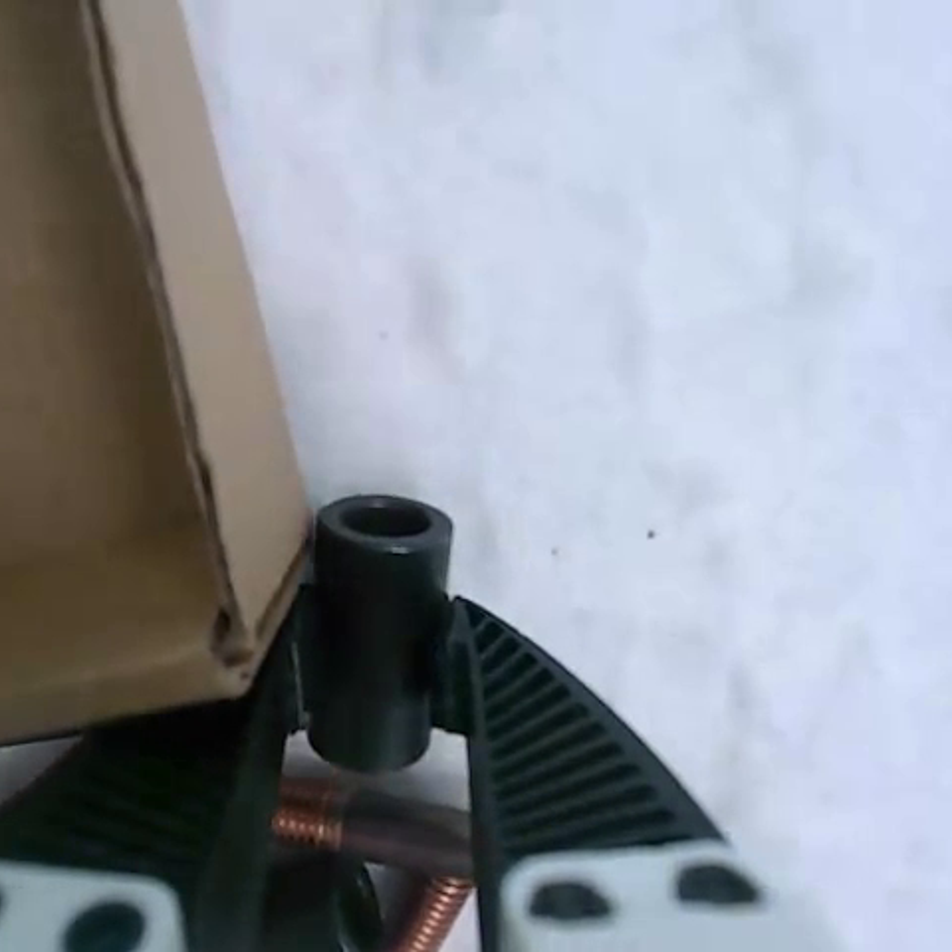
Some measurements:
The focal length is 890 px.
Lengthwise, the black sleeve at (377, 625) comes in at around 38 mm.
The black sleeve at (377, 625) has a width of 19 mm.
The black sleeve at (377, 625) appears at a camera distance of 114 mm.
